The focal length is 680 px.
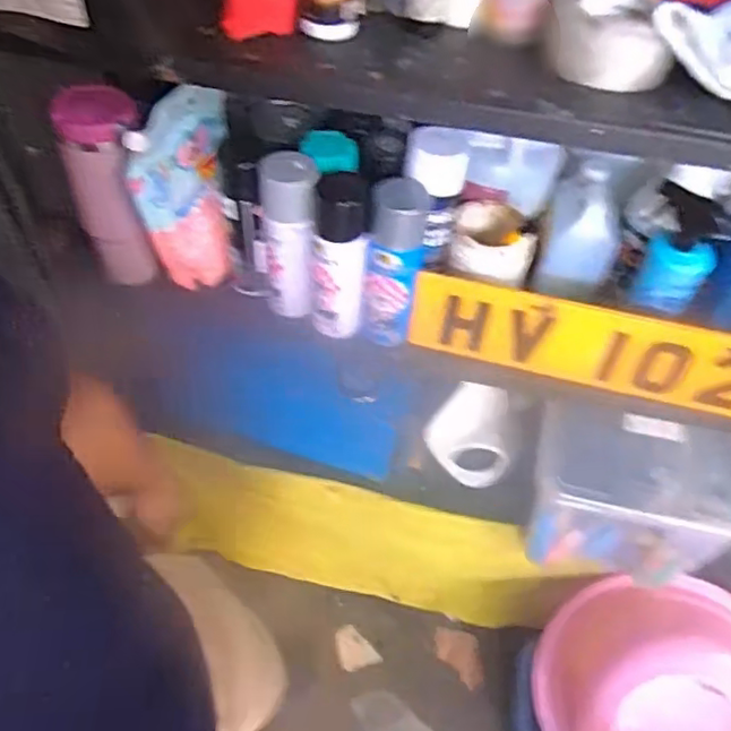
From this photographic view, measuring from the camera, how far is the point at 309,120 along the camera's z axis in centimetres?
78.2

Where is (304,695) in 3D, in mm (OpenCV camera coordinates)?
(-126, 688, 1411)

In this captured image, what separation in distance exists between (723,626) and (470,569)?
15.77 inches

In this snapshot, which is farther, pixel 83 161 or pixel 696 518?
pixel 696 518

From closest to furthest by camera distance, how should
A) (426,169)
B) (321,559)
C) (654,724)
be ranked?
(426,169) < (654,724) < (321,559)

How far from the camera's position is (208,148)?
0.826 metres

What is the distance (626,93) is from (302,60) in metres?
0.286

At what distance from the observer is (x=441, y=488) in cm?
110.5

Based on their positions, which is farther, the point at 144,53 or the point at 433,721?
the point at 433,721

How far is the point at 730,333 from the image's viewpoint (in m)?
0.741

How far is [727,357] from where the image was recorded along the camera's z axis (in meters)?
0.759

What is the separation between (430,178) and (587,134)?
0.680 feet

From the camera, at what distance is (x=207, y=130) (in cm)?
80.8

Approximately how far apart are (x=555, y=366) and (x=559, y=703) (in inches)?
25.15

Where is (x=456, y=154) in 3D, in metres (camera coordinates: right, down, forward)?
(0.098, -0.226, 0.725)

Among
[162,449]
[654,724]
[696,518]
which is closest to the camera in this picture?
[696,518]

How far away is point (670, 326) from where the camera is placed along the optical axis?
2.466ft

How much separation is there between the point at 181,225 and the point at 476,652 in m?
1.131

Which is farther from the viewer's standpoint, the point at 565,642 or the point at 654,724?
the point at 565,642

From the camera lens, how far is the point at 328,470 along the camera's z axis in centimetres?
112.6

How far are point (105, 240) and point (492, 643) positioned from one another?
115.6 centimetres

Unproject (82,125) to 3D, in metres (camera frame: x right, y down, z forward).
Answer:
(-0.292, -0.248, 0.696)

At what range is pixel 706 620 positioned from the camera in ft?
3.427
